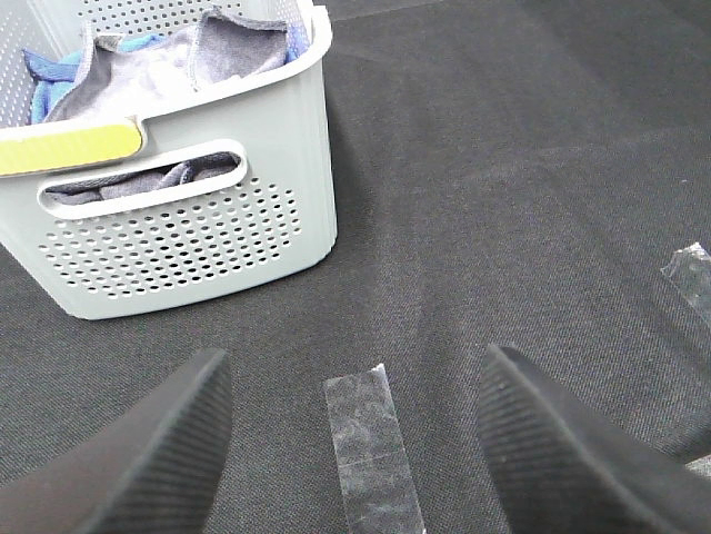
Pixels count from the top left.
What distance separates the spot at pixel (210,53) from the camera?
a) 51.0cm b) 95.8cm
a)
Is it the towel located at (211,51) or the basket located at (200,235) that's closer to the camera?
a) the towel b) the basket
b)
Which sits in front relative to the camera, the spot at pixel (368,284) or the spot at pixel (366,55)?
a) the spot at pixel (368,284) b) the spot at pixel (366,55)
a)
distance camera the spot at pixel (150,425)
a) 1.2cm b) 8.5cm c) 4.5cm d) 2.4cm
b)
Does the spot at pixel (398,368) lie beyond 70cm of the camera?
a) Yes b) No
b)
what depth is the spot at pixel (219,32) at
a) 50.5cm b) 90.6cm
a)
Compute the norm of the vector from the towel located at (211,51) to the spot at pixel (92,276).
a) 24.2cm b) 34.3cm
a)
